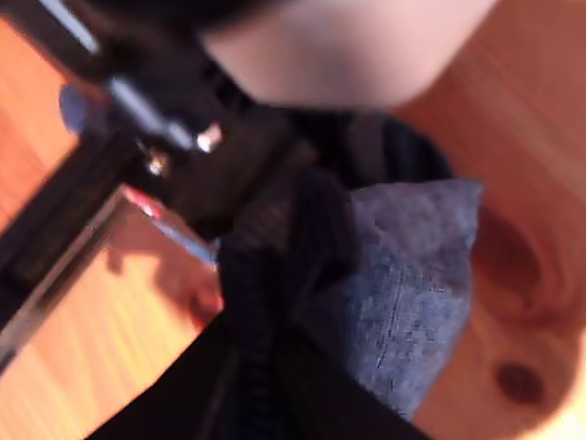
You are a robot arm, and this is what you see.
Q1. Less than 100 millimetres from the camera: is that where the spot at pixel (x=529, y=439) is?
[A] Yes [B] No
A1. B

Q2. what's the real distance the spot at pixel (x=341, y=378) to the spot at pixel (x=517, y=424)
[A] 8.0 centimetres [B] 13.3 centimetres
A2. B

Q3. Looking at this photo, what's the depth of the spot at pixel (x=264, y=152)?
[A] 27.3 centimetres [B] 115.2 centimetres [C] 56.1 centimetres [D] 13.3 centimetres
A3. D

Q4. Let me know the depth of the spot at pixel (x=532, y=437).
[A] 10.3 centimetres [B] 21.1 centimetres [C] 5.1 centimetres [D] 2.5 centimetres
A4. B

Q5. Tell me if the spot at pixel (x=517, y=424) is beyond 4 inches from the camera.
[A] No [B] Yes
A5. B

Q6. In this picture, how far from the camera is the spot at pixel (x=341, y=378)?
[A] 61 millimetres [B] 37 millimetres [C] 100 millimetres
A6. C

